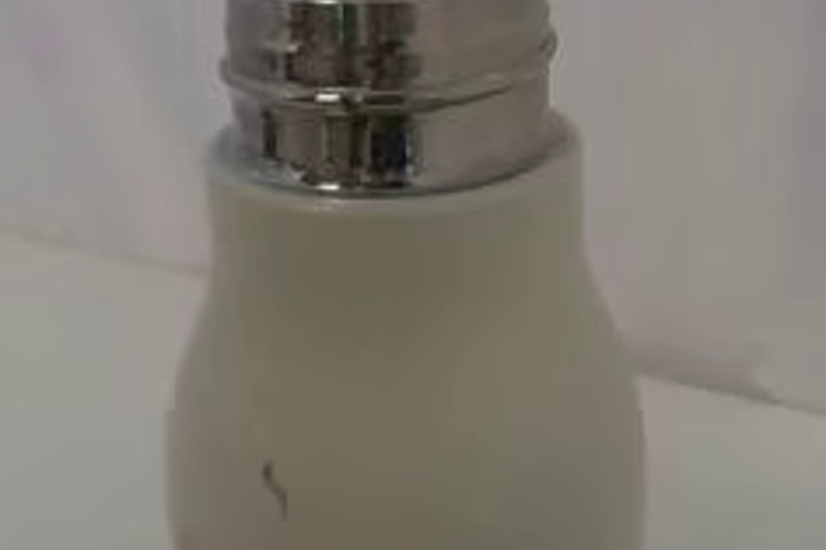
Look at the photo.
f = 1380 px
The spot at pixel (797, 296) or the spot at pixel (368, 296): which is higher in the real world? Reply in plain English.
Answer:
The one that's higher is the spot at pixel (368, 296).
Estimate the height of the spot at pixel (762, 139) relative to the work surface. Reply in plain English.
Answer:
Measured up from the work surface, the spot at pixel (762, 139) is at 10.7 cm.
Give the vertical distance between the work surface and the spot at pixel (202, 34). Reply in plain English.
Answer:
Relative to the work surface, the height of the spot at pixel (202, 34) is 12.2 cm.
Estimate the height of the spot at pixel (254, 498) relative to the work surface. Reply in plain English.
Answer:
Measured up from the work surface, the spot at pixel (254, 498) is at 16.9 cm.
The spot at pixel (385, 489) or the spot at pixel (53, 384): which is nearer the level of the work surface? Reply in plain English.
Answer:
The one that's lower is the spot at pixel (53, 384).
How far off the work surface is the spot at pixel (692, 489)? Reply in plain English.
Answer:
The spot at pixel (692, 489) is 0.0 cm above the work surface.
